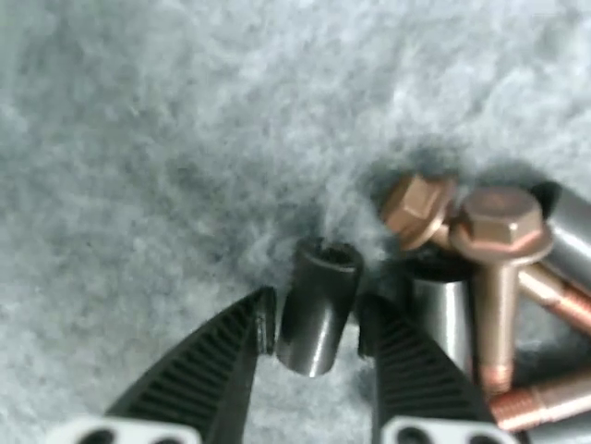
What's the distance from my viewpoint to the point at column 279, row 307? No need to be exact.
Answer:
The distance between the lens and the point at column 279, row 307 is 15 centimeters.
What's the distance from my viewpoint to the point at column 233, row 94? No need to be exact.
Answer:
The distance between the camera and the point at column 233, row 94 comes out to 13 centimeters.
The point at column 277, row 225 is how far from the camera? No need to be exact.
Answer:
The distance from the camera to the point at column 277, row 225 is 14 centimeters.
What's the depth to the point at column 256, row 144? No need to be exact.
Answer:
The point at column 256, row 144 is at a depth of 13 centimeters.
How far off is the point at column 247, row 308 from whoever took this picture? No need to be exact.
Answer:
The point at column 247, row 308 sits 12 centimeters from the camera.
